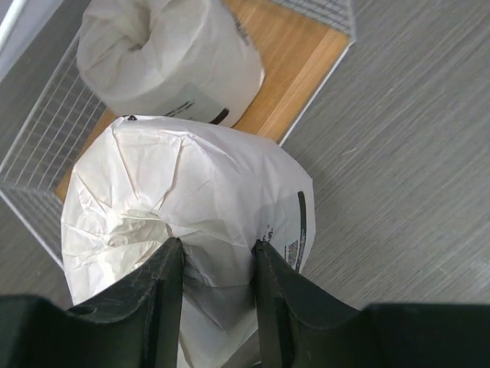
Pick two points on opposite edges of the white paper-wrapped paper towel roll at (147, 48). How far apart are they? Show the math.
True size: about 14.4 cm
Edge pixels: (79, 42), (261, 60)
Size in pixels = sqrt((261 - 79)^2 + (60 - 42)^2) = 183 px
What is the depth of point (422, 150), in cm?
27.8
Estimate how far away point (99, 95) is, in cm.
25.3
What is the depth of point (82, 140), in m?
0.405
